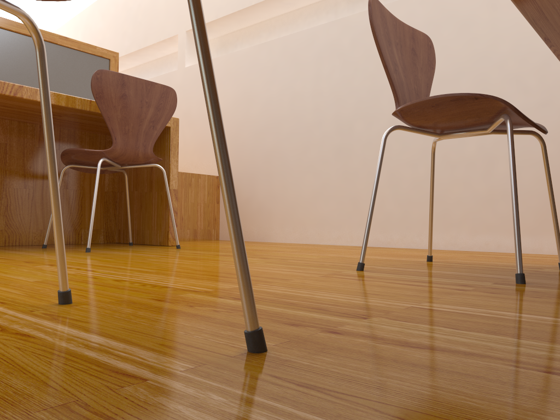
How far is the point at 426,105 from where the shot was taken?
3.62 feet

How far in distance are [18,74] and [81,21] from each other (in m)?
2.53

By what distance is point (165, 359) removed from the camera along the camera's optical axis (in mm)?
400

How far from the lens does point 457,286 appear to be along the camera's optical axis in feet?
2.94

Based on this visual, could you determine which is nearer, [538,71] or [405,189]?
[538,71]

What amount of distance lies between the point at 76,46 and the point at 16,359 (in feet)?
7.81

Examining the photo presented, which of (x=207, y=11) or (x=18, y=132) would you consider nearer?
(x=18, y=132)

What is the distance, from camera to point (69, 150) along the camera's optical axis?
1905 millimetres

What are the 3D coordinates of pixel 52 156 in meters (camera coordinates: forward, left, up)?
(0.63, 0.29, 0.07)

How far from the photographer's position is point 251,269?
117cm

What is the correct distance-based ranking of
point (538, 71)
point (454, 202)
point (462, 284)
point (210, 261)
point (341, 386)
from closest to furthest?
point (341, 386)
point (462, 284)
point (210, 261)
point (538, 71)
point (454, 202)

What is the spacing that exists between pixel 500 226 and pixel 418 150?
509 millimetres

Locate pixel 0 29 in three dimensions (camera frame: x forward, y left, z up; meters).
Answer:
(2.17, 1.25, 0.81)

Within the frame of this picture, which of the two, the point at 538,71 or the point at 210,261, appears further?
the point at 538,71

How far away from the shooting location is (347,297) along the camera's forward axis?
2.44ft

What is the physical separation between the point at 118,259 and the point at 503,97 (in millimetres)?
1662

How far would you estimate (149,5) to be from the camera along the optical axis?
12.3 feet

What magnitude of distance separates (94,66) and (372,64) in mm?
1428

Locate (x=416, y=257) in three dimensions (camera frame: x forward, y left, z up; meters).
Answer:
(1.65, -0.46, -0.16)

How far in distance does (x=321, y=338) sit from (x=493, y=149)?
6.05 ft

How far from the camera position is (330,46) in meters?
2.63

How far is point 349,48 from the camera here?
2.54m

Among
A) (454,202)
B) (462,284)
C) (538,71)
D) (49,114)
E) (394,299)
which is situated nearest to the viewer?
(49,114)
